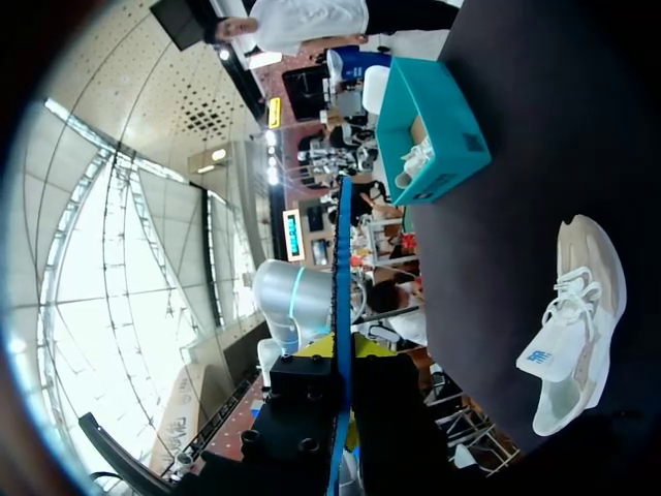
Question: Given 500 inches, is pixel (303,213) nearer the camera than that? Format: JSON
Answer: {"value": true}

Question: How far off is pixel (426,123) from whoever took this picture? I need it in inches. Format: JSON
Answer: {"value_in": 13.1}

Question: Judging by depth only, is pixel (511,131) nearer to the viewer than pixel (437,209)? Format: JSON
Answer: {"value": true}

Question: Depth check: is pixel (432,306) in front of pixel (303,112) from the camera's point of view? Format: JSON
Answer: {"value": true}

